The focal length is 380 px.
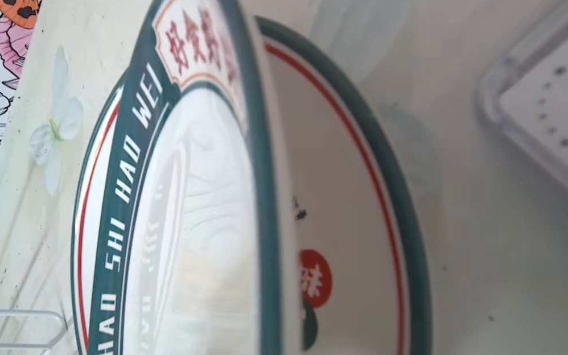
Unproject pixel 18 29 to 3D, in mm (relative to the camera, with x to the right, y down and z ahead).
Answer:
(-269, -142, 354)

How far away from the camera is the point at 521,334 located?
0.105m

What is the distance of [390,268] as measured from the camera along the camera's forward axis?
111 mm

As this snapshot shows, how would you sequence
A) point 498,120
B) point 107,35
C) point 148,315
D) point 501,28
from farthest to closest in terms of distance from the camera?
point 107,35 → point 148,315 → point 501,28 → point 498,120

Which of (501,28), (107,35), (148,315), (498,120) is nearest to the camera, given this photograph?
(498,120)

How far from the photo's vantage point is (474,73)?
4.63 inches

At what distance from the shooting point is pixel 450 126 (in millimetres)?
119

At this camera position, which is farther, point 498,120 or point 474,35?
point 474,35

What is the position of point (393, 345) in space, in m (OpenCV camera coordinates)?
(0.028, 0.043, 0.109)

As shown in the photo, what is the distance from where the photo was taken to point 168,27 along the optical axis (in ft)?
0.431

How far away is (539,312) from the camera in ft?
0.341

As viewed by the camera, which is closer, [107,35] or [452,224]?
[452,224]

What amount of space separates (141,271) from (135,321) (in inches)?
0.94

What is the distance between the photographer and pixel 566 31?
89 millimetres

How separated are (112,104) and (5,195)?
0.283 m

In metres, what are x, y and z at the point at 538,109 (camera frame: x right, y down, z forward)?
(0.047, -0.011, 0.088)

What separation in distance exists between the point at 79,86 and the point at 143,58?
151 millimetres

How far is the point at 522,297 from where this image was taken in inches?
4.18

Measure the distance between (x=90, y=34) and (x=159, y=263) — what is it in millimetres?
183

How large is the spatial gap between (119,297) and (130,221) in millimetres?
40

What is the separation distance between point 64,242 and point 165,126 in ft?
0.592

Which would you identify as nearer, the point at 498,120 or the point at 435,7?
the point at 498,120

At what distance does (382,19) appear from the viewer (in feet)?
0.440
